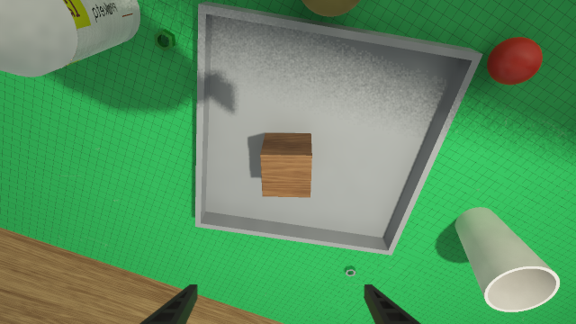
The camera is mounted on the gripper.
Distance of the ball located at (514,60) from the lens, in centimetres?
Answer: 26.7 centimetres
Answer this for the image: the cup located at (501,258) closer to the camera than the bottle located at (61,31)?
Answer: No
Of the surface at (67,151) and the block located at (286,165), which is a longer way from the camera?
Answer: The surface at (67,151)
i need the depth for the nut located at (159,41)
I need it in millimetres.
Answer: 302 millimetres
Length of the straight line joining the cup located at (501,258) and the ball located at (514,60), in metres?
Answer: 0.185 metres
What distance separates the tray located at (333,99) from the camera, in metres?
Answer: 0.325 metres
